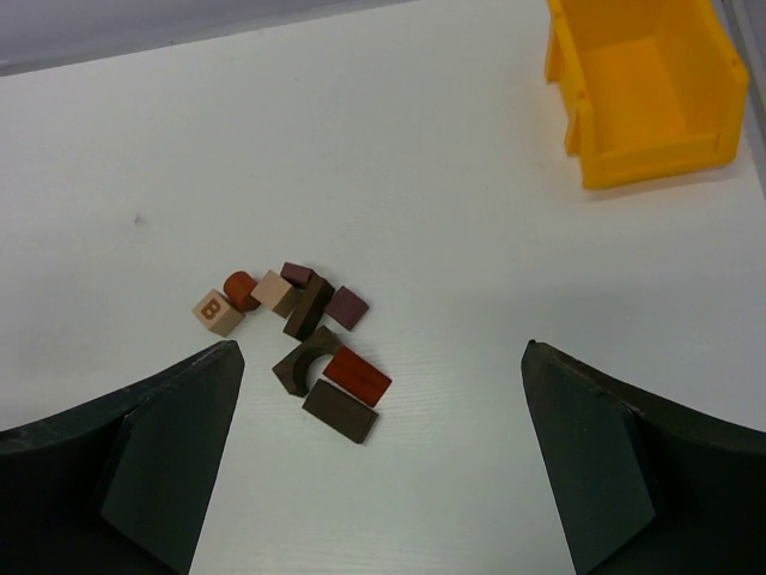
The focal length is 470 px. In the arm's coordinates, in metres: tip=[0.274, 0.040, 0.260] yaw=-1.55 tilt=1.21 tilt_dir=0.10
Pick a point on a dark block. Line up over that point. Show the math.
Dark block: pixel (328, 404)
Where the gripper would land: (448, 417)
Offset right in the picture ~ -0.100 m
Offset up in the picture ~ 0.012 m
Picture right, in the arm's axes = (cos(yaw), sin(yaw)) = (cos(-1.55), sin(-1.55)) = (0.021, -1.000)
Picture up, in the arm's axes = (-sin(yaw), cos(yaw)) = (1.000, 0.021)
Move = offset right * picture right + offset up * picture up = -0.100 * (0.021, -1.000) + 0.012 * (1.000, 0.021) = (0.010, 0.100) m
Target = tip + move = (0.274, 0.040) + (0.010, 0.100) = (0.284, 0.140) m
Distance to move = sqrt(0.010**2 + 0.100**2) = 0.100 m
Lined up before the move (within 0.02 m)? 0.100 >= 0.02, so no
